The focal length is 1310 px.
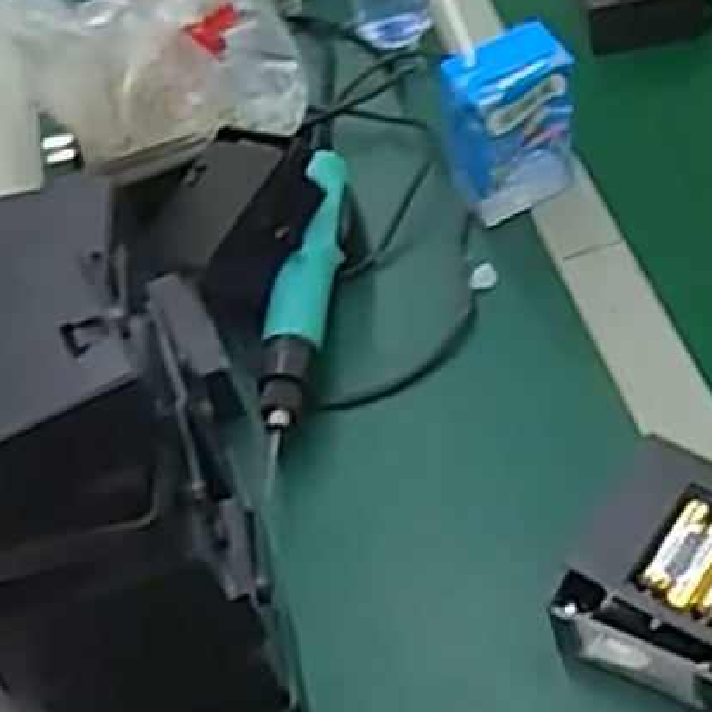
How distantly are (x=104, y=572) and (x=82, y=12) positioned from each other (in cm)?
40.6

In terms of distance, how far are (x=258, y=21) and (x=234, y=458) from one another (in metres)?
0.422

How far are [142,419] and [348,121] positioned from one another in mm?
472

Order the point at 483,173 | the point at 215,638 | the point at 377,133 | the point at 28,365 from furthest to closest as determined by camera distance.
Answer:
1. the point at 377,133
2. the point at 483,173
3. the point at 215,638
4. the point at 28,365

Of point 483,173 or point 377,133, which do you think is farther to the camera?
point 377,133

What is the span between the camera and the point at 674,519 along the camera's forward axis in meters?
0.588

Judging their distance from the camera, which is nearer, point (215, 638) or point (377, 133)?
point (215, 638)

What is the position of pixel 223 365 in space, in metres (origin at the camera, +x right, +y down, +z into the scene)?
(-0.071, 0.004, 0.734)

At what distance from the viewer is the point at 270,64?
0.919 metres

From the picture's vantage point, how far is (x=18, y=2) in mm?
780

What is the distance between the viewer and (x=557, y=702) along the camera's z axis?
0.602m

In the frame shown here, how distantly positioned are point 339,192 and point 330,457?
0.556 ft

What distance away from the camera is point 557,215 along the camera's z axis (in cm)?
79.9

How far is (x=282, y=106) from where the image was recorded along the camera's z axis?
35.12 inches

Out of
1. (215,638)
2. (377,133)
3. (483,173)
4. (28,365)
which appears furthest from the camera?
(377,133)

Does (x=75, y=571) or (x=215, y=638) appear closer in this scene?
(x=75, y=571)

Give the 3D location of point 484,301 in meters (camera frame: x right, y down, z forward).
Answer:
(0.077, -0.033, 0.769)

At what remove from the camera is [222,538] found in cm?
56.0

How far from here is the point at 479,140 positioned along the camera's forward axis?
746mm

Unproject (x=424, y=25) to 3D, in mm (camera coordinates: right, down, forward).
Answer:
(51, -247, 957)

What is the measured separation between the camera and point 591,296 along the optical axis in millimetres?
757

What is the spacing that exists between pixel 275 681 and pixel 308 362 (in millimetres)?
204

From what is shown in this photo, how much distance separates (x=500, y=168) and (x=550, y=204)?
5.1cm
